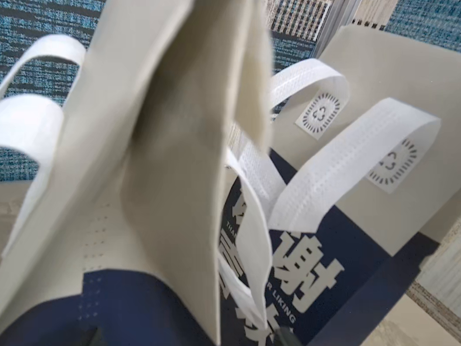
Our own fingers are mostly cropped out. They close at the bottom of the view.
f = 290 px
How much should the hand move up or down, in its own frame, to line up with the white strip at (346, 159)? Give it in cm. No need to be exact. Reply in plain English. The gripper's vertical error to the white strip at (346, 159), expressed in its own frame, is 3cm up.
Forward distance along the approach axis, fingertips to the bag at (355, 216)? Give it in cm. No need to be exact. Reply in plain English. Along the tool axis, the bag at (355, 216) sits beyond the tool tip by 9cm.
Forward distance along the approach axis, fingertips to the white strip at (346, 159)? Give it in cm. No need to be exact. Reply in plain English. Along the tool axis, the white strip at (346, 159) sits beyond the tool tip by 7cm.
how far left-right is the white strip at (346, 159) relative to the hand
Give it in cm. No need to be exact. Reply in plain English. The lateral shift required before the jaws line up with the white strip at (346, 159) is 8cm right.
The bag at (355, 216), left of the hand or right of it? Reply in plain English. From the hand's current position, the bag at (355, 216) is to the right.
